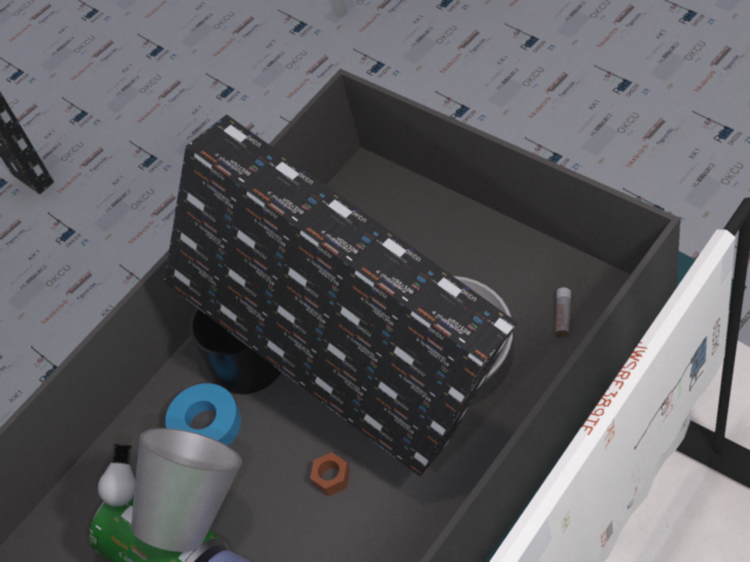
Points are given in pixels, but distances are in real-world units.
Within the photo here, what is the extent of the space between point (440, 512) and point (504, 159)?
1.156ft

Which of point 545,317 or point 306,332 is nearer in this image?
point 306,332

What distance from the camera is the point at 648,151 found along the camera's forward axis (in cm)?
237.8

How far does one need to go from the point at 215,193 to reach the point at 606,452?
0.406m

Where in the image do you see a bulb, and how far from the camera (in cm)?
[118, 478], 107.0 cm

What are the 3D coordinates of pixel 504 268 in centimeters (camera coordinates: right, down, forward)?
(13.2, -1.3, 125.8)

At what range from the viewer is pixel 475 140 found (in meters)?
1.223

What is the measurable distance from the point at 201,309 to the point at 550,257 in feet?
1.206

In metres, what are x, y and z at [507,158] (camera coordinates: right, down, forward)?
(0.131, -0.121, 1.211)

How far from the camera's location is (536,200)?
4.055ft

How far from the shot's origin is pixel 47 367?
2323 mm

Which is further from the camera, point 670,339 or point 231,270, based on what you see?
point 231,270

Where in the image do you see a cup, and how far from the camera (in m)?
(178, 489), 0.998 m

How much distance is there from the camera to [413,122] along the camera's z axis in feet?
4.177

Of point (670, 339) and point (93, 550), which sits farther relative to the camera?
point (93, 550)

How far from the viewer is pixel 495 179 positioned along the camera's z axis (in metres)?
1.254

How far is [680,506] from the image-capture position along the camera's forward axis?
3.561 feet

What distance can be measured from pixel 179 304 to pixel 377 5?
165.2cm

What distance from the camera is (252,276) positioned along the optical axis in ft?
3.399
